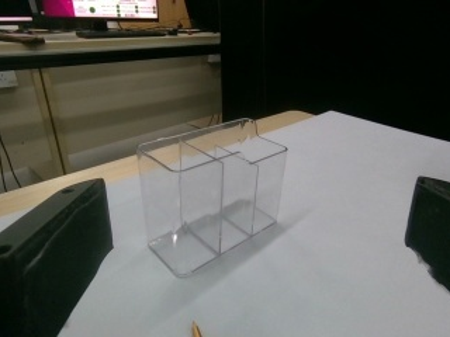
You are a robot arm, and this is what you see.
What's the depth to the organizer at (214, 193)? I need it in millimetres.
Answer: 236 millimetres
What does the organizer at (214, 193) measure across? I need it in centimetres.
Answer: 13.1 centimetres
